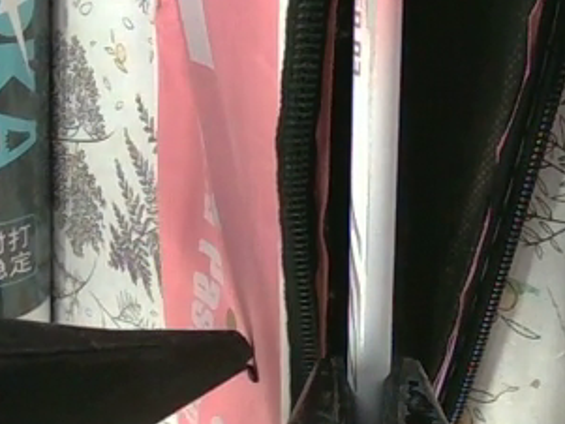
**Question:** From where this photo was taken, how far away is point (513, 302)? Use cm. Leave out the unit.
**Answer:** 19.4

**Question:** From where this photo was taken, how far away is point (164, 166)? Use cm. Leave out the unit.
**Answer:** 30.6

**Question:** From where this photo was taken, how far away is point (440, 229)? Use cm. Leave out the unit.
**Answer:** 18.1

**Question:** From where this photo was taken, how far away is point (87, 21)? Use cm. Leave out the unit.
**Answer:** 35.3

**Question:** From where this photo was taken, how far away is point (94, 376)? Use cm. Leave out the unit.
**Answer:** 20.0

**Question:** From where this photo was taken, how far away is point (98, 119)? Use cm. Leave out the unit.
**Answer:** 36.2

